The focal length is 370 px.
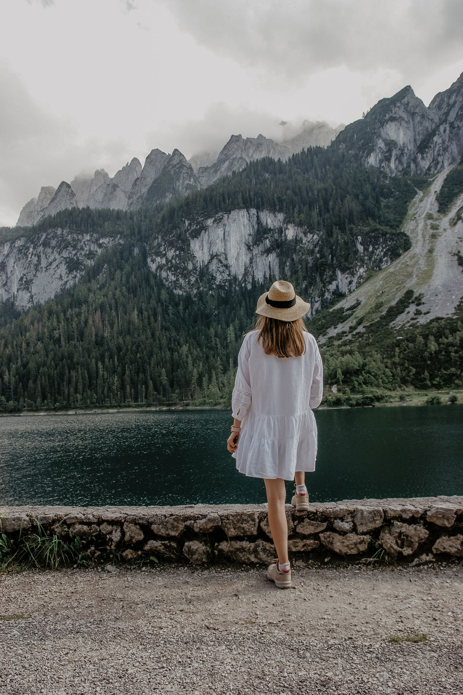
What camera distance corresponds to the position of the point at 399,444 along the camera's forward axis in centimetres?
3603

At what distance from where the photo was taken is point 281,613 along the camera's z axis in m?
3.07

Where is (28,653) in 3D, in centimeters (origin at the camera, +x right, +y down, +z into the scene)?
(-149, 225, 270)

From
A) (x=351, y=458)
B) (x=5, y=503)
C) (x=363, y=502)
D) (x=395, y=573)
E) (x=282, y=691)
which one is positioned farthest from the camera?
(x=351, y=458)

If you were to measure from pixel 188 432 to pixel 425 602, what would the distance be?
51915 millimetres

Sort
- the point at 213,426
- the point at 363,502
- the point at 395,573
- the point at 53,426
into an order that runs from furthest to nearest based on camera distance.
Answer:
the point at 53,426 > the point at 213,426 > the point at 363,502 > the point at 395,573

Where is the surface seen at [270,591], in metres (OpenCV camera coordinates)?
(0.37, 2.32, 3.49)

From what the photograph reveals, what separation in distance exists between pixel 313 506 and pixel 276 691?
7.38 feet

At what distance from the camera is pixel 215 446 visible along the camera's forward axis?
4156 centimetres

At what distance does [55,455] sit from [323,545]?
1723 inches

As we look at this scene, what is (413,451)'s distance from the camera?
3297 centimetres

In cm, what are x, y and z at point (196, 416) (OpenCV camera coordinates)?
(-743, 1474, 7856)

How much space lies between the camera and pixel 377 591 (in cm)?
340

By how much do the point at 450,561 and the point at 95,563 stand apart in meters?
3.93

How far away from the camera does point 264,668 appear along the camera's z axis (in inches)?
94.3

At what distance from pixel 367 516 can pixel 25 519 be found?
409 cm

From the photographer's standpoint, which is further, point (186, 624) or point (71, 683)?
point (186, 624)

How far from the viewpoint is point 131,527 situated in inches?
173

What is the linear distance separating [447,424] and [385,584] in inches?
1928

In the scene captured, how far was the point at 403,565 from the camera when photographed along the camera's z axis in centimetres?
390

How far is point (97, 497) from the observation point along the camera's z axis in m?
26.4

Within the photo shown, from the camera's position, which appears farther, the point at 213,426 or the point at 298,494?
the point at 213,426
